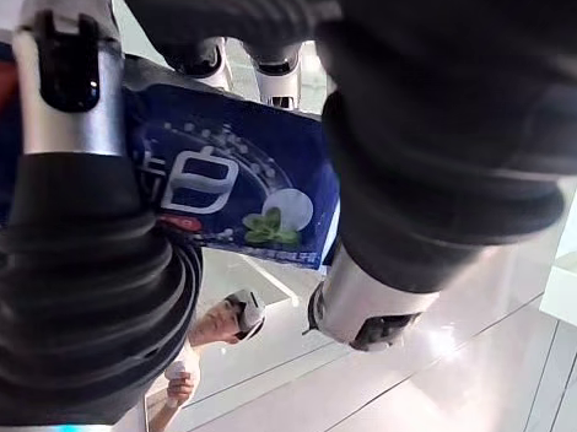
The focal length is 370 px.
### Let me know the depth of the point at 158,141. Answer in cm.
9.5 centimeters

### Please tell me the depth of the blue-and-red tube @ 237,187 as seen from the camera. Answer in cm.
10.3 centimeters

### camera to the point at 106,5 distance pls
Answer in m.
0.082 meters

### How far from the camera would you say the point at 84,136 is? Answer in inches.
2.9 inches

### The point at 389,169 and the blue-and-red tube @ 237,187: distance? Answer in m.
0.051 meters

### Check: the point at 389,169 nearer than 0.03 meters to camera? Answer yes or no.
no

